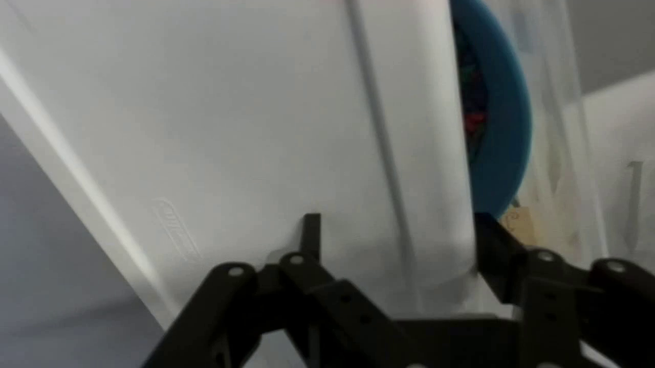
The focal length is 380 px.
**Need depth of the blue bowl @ (508, 122) from the camera. (Unit: millimetres)**
154

**Based on this photo, what's the distance between point (319, 145) and the blue bowl @ (508, 122) in millimetres?**
78

**the depth at point (51, 39) in millimetres?**
141

**What's the distance to point (314, 202) from the camera position in millimetres?**
160

